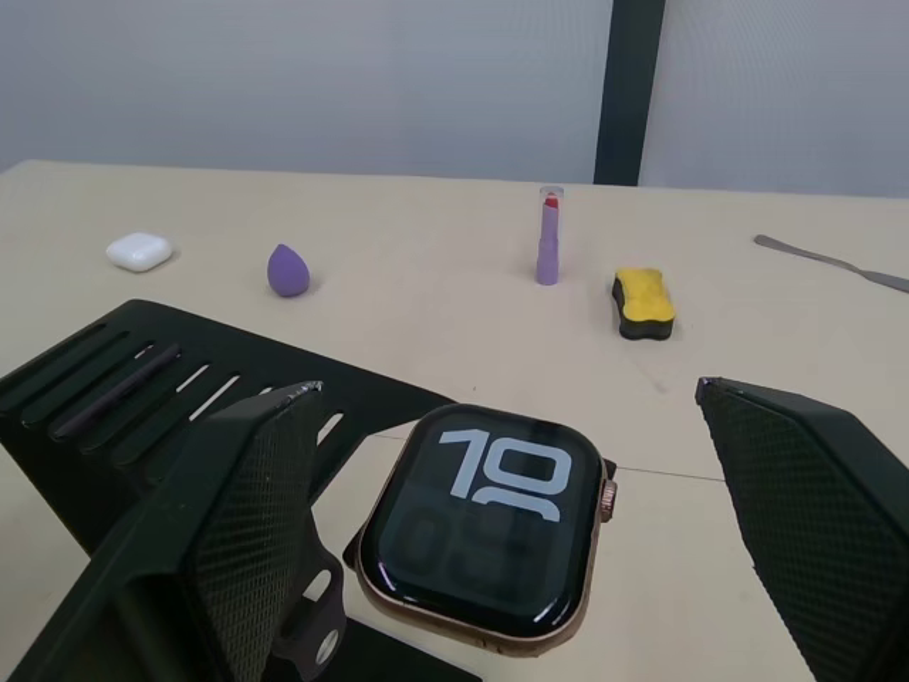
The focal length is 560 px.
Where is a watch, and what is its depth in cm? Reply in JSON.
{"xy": [475, 550], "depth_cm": 10.1}
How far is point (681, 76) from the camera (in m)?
0.708
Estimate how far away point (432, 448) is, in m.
0.118
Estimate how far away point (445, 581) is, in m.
0.098
